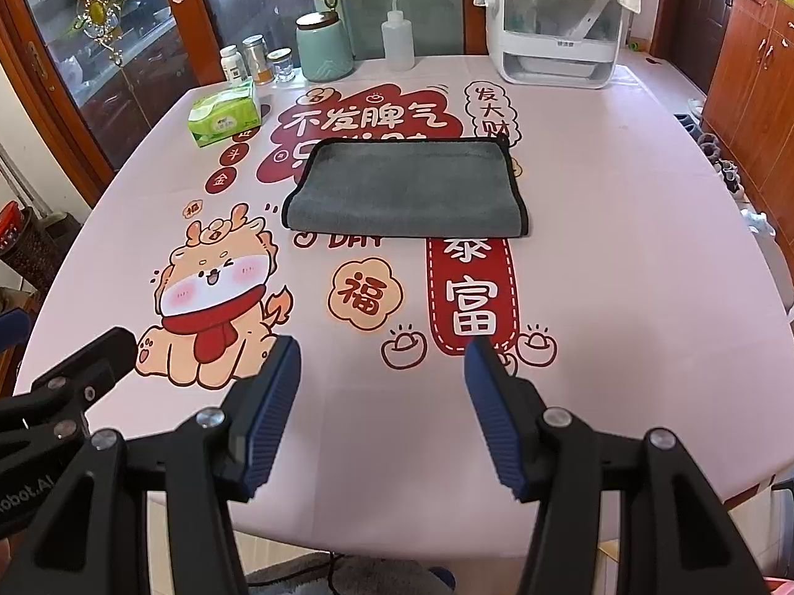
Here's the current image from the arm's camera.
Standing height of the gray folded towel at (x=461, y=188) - 30 millimeters.
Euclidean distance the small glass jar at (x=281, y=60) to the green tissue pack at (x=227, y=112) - 222 millimeters.
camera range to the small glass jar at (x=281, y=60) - 751 millimeters.
